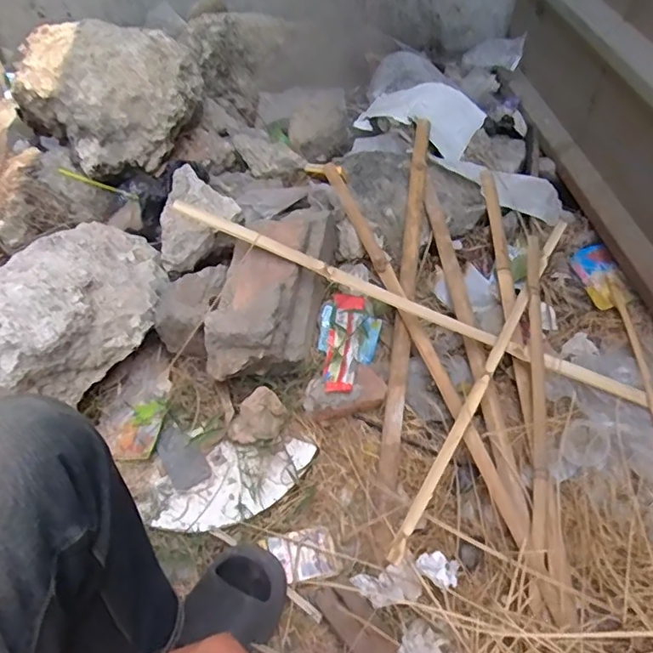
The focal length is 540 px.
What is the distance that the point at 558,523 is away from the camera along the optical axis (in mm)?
745

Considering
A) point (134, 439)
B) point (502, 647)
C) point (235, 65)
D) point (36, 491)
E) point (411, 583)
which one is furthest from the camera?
point (235, 65)

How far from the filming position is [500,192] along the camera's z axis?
1.134m

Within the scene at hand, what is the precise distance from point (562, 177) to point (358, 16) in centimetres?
65.1

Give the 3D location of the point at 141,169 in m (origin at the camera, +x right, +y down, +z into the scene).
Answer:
(-0.378, -0.321, 1.109)

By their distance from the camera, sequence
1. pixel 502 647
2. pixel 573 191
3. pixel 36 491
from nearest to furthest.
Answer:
pixel 36 491
pixel 502 647
pixel 573 191

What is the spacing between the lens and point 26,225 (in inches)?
40.27

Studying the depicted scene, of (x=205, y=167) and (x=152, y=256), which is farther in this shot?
(x=205, y=167)

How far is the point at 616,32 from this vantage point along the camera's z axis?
1.029m

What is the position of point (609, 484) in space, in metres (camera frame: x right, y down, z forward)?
(0.415, 0.231, 0.796)

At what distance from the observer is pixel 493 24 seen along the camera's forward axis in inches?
55.25

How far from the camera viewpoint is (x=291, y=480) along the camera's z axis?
84.3 cm

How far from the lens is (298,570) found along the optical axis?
0.773 metres

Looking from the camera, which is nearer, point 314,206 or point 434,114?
point 314,206

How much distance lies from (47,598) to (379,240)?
85.9 centimetres

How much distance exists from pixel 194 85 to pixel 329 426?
76.0 centimetres

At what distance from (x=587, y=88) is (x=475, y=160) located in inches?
10.32

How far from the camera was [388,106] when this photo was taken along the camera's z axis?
1256 millimetres

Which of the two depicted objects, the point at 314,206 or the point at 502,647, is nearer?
the point at 502,647

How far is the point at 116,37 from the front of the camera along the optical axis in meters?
1.074

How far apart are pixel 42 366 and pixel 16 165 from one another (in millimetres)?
533

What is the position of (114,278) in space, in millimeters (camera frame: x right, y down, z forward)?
(-368, -83, 940)

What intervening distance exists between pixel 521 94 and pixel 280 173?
2.082 feet
